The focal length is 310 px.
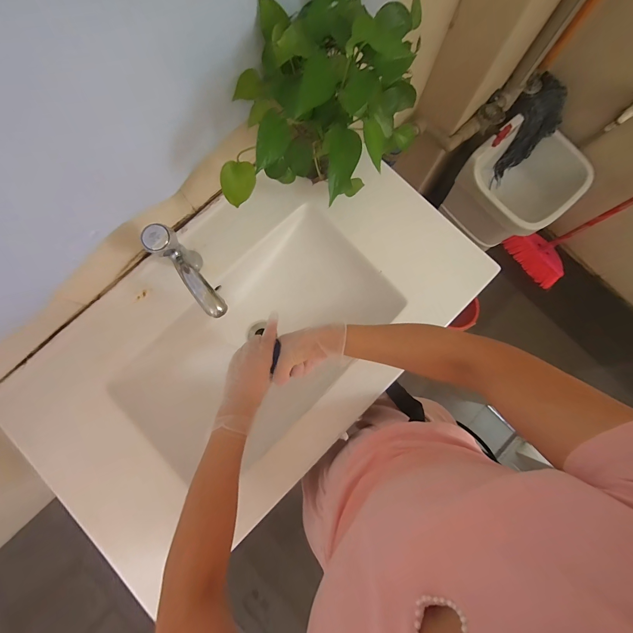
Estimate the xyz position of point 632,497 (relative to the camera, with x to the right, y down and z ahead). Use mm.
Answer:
(171, 98, 166)

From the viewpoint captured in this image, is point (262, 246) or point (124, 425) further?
point (262, 246)

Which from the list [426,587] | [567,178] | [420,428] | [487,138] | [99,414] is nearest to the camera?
[426,587]

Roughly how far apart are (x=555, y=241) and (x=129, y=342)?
180.9cm

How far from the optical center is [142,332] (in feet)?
1.762

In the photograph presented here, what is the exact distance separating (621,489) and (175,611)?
0.344 metres

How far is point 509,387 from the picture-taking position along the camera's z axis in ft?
0.911

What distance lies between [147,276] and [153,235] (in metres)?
0.164

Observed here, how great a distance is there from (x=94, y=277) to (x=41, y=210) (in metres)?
0.148

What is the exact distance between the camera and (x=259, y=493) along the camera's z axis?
48.5 cm

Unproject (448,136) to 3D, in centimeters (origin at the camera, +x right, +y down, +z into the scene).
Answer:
(41.3, -56.2, 96.1)

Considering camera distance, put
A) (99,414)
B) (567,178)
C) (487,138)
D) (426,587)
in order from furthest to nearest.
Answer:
(567,178), (487,138), (99,414), (426,587)

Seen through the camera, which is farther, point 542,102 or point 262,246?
point 542,102

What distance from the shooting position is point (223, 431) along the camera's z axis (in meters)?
0.402

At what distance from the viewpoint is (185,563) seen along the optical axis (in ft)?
0.974

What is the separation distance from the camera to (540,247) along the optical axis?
1.357 meters

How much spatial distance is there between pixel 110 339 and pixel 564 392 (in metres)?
0.610

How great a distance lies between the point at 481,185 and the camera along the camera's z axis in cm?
107.7

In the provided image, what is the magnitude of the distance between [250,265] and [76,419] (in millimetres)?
393

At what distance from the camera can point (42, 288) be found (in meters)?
0.545

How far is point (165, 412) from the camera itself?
21.33 inches

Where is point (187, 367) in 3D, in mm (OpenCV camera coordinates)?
(-241, 95, 575)

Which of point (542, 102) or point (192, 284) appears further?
point (542, 102)
